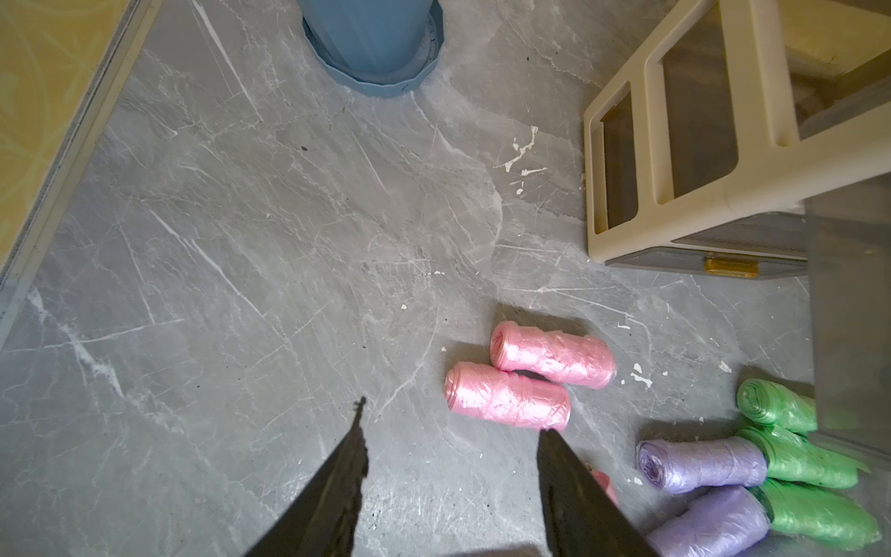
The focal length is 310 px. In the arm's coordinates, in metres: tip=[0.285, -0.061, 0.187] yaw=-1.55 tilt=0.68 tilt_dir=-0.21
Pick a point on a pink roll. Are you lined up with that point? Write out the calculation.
Pink roll: pixel (493, 395)
Going straight down, the gripper lands at: (410, 375)
Gap right in the image ≈ 0.062 m
Gap up in the image ≈ -0.012 m
Image right, in the arm's axes = (cos(yaw), sin(yaw)) = (cos(-1.55), sin(-1.55)) = (0.021, -1.000)
Image up, in the arm's axes = (-sin(yaw), cos(yaw)) = (1.000, 0.021)
Move = gap right × image right + gap up × image up = 0.062 × (0.021, -1.000) + (-0.012) × (1.000, 0.021) = (-0.011, -0.062) m
Target = tip + move = (0.285, -0.061) + (-0.011, -0.062) = (0.274, -0.123) m
Length of the move = √((-0.011)² + (-0.062)²) = 0.063 m
Lined up (within 0.02 m)? 0.063 ≥ 0.02, so no
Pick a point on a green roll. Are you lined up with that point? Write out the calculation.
Green roll: pixel (768, 403)
Going straight down, the gripper lands at: (410, 375)
Gap right in the image ≈ 0.328 m
Gap up in the image ≈ -0.030 m
Image right, in the arm's axes = (cos(yaw), sin(yaw)) = (cos(-1.55), sin(-1.55)) = (0.021, -1.000)
Image up, in the arm's axes = (-sin(yaw), cos(yaw)) = (1.000, 0.021)
Move = gap right × image right + gap up × image up = 0.328 × (0.021, -1.000) + (-0.030) × (1.000, 0.021) = (-0.023, -0.329) m
Target = tip + move = (0.285, -0.061) + (-0.023, -0.329) = (0.262, -0.390) m
Length of the move = √((-0.023)² + (-0.329)²) = 0.330 m
Lined up (within 0.02 m)? 0.330 ≥ 0.02, so no
